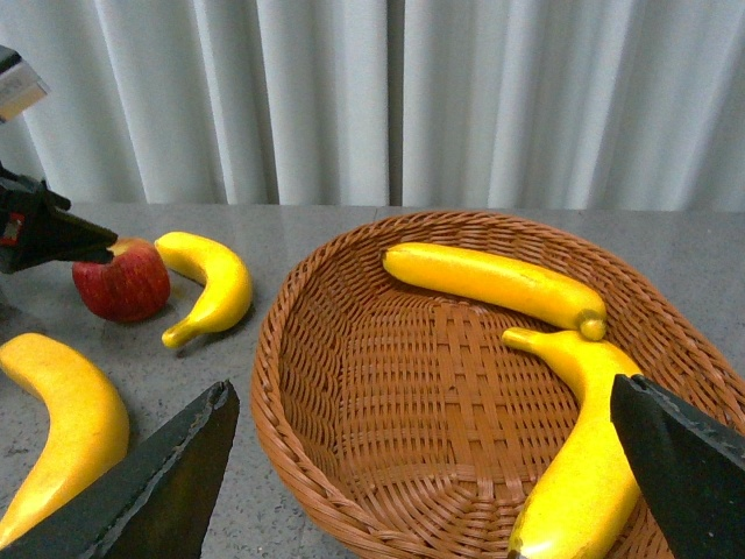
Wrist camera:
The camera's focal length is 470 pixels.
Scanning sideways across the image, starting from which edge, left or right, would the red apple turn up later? Right
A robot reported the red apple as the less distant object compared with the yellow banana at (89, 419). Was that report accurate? No
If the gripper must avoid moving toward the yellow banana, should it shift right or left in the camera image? Right
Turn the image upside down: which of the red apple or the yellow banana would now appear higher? The yellow banana
